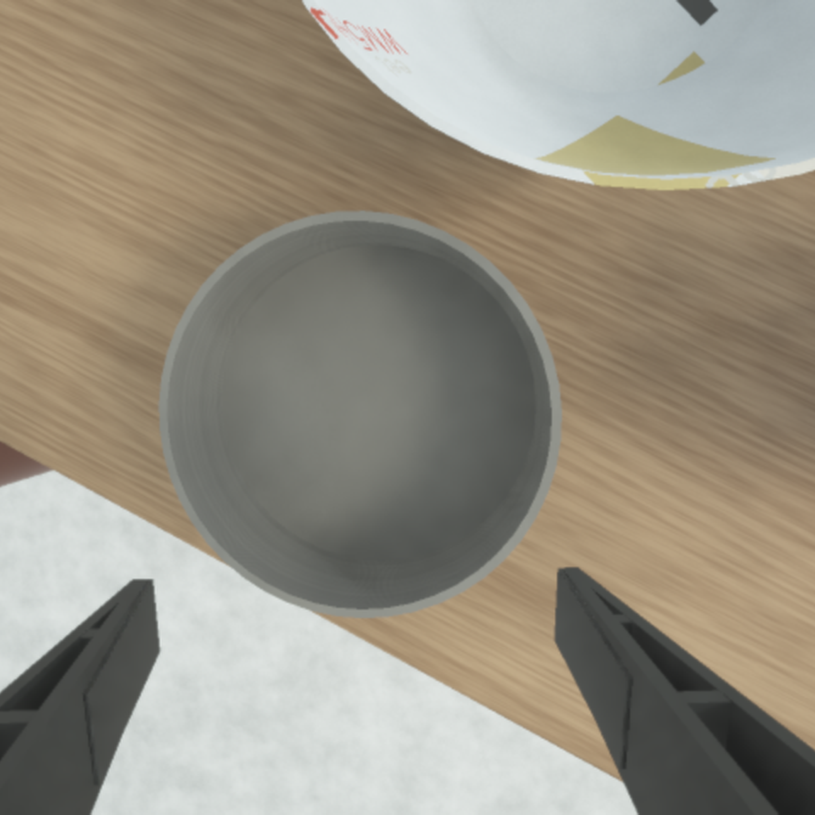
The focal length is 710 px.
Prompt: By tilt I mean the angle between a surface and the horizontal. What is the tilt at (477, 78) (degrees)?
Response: around 58°

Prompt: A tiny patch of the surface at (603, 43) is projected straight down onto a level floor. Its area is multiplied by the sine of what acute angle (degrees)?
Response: around 90°

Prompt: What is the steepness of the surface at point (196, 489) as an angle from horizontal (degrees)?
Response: around 89°

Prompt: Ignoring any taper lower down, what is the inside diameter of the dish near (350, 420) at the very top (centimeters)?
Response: around 11.3 centimetres

